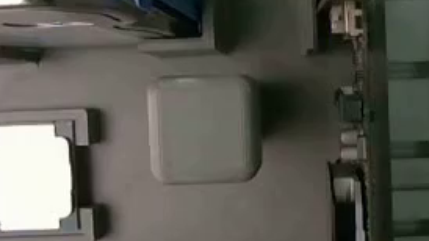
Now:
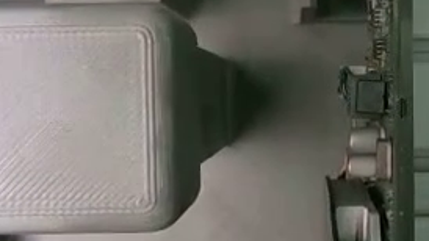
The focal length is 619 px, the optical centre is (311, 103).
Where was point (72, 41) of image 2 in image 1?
[206, 93]
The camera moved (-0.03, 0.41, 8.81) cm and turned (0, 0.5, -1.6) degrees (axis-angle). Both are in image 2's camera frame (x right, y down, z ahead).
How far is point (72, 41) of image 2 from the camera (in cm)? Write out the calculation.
In image 1: (206, 93)
Lens distortion: small
Without the rotation = (206, 93) rotated by (0, -0.5, 1.6) degrees = (201, 90)
Shift in x = 201 - 72 = 129 px
Pixels from centre = 201 - 311 = -110 px
Depth = (focal length * move right - pixels from centre * move ahead) / shift = (619 * (-0.03) - (-110) * 8.81) / 129 = (-18.57 - (-969.1)) / 129 = 950.53 / 129 = 7.4 cm
